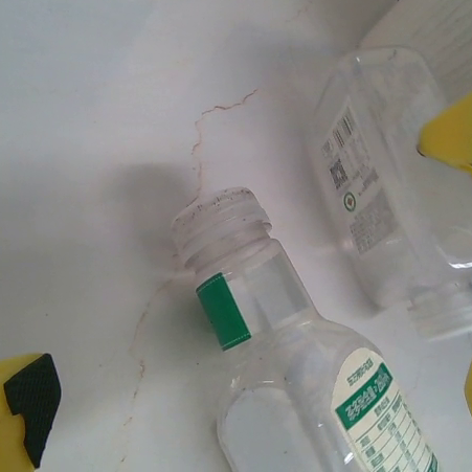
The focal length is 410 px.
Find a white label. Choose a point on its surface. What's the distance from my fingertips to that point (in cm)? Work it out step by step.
Where the fingertips would meet: pixel (260, 373), depth: about 9.4 cm
White label: pixel (368, 212), depth: about 23.3 cm
Ahead = object depth - fingertip depth = 23.3 - 9.4 = 13.9 cm
Right of the fingertips: about 6.3 cm
Down from the fingertips: about -3.9 cm
Distance = sqrt(ahead^2 + right^2 + down^2) = sqrt(13.9^2 + 6.3^2 + (-3.9)^2) = 15.8 cm
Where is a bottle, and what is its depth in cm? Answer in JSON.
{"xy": [314, 403], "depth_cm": 12.9}
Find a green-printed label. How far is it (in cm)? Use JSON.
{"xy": [359, 404], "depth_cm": 13.4}
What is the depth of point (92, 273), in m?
0.162
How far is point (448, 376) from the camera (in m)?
0.280
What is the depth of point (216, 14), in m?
0.292
